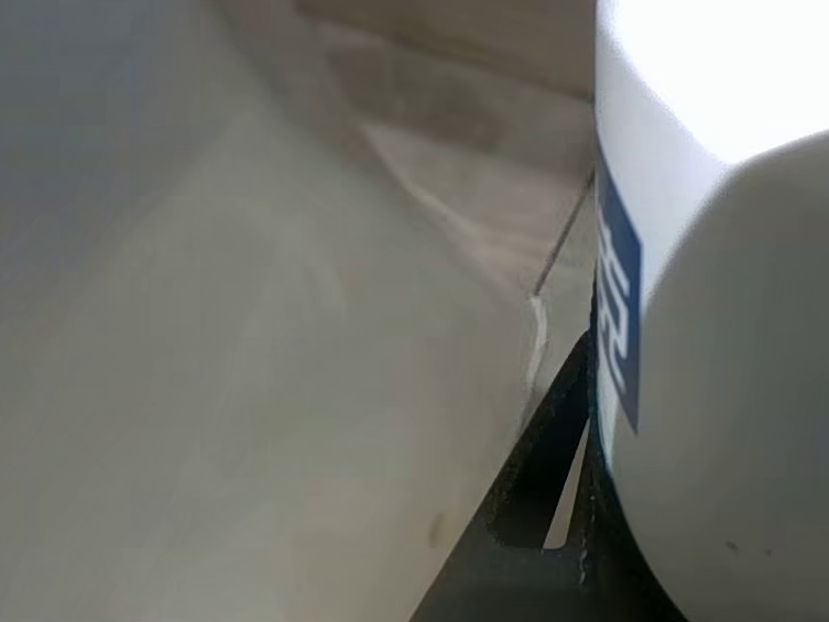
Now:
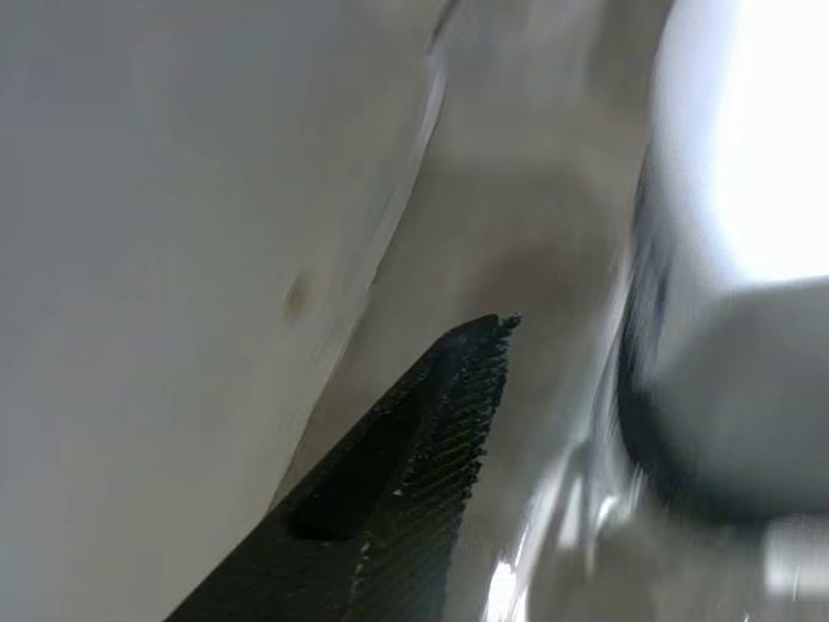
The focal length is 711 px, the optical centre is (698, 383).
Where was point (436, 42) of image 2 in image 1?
[545, 292]
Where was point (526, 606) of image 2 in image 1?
out of view
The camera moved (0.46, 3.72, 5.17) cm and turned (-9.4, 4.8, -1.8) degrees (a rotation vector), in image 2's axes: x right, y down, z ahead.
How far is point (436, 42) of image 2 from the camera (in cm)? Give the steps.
In image 1: (545, 292)
Lens distortion: small
With the camera's turn undone = (545, 292) rotated by (9.4, -4.8, 1.8) degrees = (479, 160)
Shift in y = 160 - 42 = 118 px
Pixels from centre = 160 - 383 = -223 px
Depth = (focal length · move down - pixels from centre · move ahead) / shift = (711 · 3.72 - (-223) · 5.17) / 118 = (2644.92 - (-1152.91)) / 118 = 3797.83 / 118 = 32.2 cm
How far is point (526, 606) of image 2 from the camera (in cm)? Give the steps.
In image 1: out of view, so can't triangulate
Depth by eye ≈ 25.9 cm
